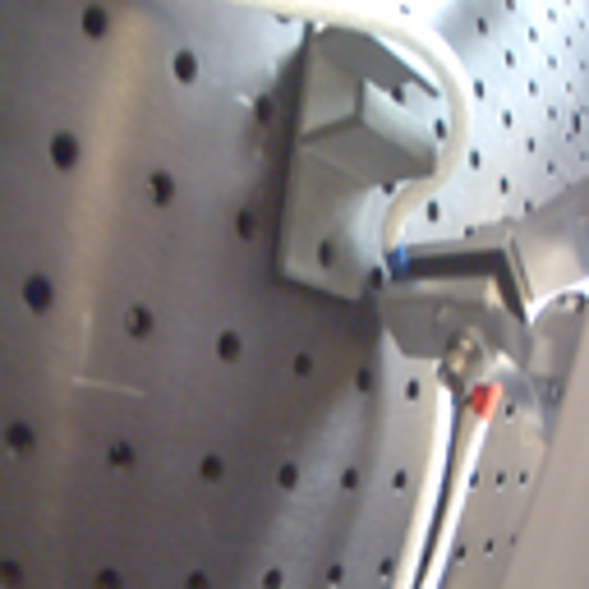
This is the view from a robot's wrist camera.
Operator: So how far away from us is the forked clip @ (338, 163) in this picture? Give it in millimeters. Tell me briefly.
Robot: Somewhere near 137 millimeters.
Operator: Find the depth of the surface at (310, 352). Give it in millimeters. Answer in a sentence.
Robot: The depth is 140 millimeters.
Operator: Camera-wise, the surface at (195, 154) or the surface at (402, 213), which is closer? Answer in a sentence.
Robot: I'd say the surface at (195, 154).
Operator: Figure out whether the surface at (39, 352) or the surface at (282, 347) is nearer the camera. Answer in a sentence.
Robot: The surface at (39, 352) is the nearer one.
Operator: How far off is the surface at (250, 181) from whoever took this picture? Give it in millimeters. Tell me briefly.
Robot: Close to 127 millimeters.
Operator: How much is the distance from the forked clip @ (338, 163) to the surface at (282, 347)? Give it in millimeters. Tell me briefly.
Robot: About 42 millimeters.
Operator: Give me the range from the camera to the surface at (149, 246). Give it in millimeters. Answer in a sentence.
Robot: That's 111 millimeters.
